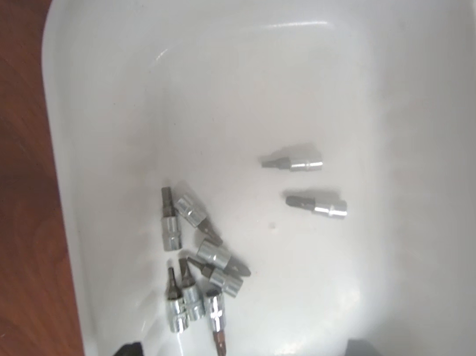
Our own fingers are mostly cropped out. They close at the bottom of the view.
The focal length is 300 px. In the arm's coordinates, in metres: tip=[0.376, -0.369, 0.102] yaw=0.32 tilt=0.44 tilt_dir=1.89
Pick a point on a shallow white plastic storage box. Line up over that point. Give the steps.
Shallow white plastic storage box: at (243, 35)
Where the gripper would land: (248, 266)
Offset right in the picture ≈ -0.002 m
Offset up in the picture ≈ 0.127 m
Picture right, in the arm's axes = (cos(yaw), sin(yaw)) = (cos(0.32), sin(0.32)) = (0.949, 0.315)
Picture up, in the arm's axes = (-sin(yaw), cos(yaw)) = (-0.315, 0.949)
Move = offset right × picture right + offset up × picture up = -0.002 × (0.949, 0.315) + 0.127 × (-0.315, 0.949) = (-0.042, 0.120) m
Target = tip + move = (0.376, -0.369) + (-0.042, 0.120) = (0.334, -0.249) m
Length of the move = √((-0.042)² + 0.120²) = 0.127 m
Already lined up (within 0.02 m)? 0.127 ≥ 0.02, so no
